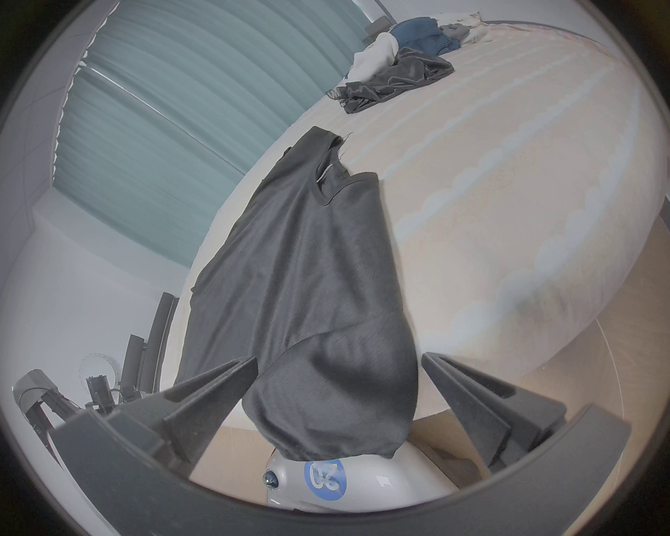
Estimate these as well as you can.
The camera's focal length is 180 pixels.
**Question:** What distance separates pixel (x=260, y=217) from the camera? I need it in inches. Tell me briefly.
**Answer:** Roughly 13.1 in.

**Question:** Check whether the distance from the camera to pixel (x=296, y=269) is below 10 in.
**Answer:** yes

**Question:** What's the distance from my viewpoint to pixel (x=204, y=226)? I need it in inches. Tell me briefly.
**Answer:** That's 71.3 in.

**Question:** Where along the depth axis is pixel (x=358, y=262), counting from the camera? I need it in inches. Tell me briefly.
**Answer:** Around 5.0 in.

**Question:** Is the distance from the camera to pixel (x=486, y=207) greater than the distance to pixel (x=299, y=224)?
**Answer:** no

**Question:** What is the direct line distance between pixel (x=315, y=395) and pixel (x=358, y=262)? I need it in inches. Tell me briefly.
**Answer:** I'd say 3.7 in.

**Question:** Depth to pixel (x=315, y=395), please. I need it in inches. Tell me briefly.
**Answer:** Close to 4.0 in.

